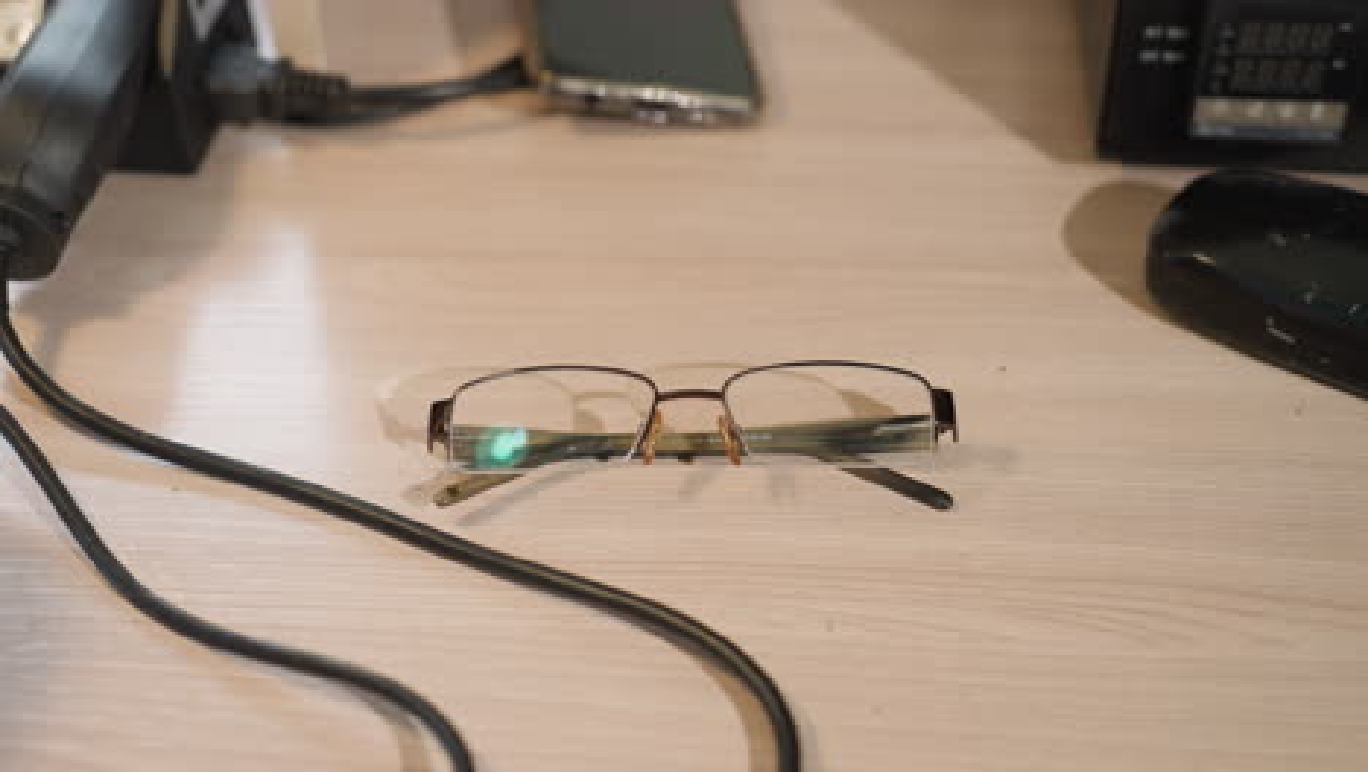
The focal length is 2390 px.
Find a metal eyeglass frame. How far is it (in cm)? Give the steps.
Pixel: (697, 443)
Edge pixels: (428, 437), (954, 431)
Apparent span = sqrt((954 - 428)**2 + (437 - 431)**2) = 526 px
Real span ~ 13.5 cm
Distance = focal length * real span / apparent span = 2390 * 13.5 / 526 = 61.3 cm
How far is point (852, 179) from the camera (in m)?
0.700
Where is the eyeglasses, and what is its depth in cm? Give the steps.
Pixel: (743, 425)
Edge pixels: (428, 425), (954, 419)
Apparent span = sqrt((954 - 428)**2 + (425 - 419)**2) = 526 px
Real span ~ 13.7 cm
Distance = focal length * real span / apparent span = 2390 * 13.7 / 526 = 62.2 cm
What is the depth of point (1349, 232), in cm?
62.9
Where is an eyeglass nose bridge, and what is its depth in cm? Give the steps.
Pixel: (720, 422)
Edge pixels: (647, 425), (735, 425)
Apparent span = 735 - 647 = 88 px
Real span ~ 2.2 cm
Distance = focal length * real span / apparent span = 2390 * 2.2 / 88 = 59.8 cm
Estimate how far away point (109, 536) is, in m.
0.599
